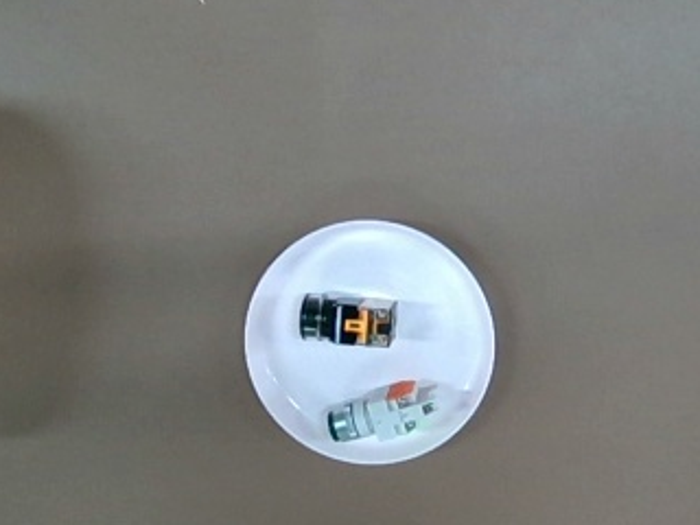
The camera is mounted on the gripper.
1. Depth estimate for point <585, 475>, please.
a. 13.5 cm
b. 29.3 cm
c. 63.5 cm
c
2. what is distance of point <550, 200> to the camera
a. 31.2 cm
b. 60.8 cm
b
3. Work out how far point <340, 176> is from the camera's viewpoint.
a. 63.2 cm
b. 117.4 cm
a
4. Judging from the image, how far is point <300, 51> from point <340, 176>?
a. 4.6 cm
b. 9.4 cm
b
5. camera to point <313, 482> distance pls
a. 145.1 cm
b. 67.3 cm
b
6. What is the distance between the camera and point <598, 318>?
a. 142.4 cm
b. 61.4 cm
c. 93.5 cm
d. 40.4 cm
b
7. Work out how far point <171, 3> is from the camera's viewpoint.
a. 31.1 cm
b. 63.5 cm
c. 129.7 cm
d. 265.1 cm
b
